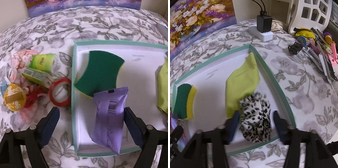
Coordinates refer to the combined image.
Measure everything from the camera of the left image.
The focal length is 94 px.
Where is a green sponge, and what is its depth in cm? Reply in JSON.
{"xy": [102, 71], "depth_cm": 17.0}
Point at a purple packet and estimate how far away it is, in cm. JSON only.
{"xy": [109, 119], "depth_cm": 10.9}
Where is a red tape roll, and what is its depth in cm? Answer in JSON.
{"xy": [60, 93], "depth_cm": 19.0}
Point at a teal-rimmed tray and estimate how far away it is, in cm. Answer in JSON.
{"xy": [74, 100], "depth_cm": 16.0}
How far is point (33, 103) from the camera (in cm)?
16.7
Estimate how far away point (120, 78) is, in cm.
19.4
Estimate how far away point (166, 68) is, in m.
0.190
